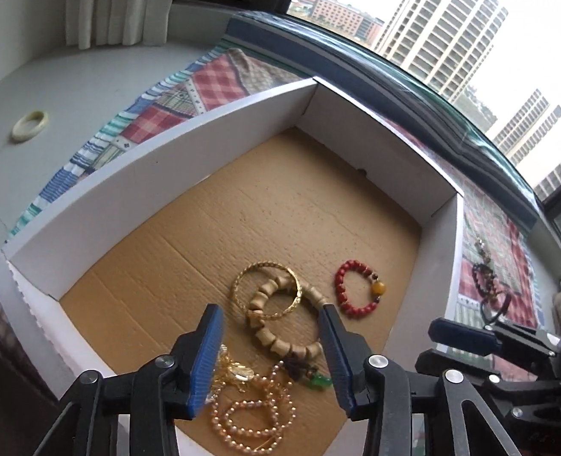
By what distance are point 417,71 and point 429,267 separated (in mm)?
664

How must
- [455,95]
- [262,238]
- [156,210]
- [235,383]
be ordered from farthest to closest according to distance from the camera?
[455,95]
[262,238]
[156,210]
[235,383]

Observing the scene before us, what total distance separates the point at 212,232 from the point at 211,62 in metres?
0.42

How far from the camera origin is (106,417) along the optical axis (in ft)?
0.17

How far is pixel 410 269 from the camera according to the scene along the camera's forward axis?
352 mm

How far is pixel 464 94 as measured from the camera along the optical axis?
0.61 metres

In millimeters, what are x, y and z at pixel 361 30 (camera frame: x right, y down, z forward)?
(243, -582, 590)

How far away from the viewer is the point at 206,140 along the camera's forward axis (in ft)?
0.83

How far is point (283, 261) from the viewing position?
28.7 centimetres

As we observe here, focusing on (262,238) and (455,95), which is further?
(455,95)

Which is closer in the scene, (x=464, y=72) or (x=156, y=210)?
(x=156, y=210)

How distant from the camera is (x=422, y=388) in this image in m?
0.06

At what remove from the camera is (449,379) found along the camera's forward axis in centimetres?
6.1

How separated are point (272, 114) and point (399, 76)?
0.46 meters

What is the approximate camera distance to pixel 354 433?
17.8cm

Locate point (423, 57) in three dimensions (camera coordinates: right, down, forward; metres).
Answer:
(0.435, -0.521, 0.588)

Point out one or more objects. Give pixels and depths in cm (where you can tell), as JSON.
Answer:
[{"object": "patchwork cloth", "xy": [203, 85], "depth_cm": 42.3}, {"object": "pale jade bangle", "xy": [29, 125]}, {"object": "window ledge", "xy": [15, 89]}, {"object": "pearl necklace", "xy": [253, 422]}, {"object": "red bead bracelet", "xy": [346, 298]}, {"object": "gold bangle", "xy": [247, 275]}]

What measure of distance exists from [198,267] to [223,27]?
64.6cm
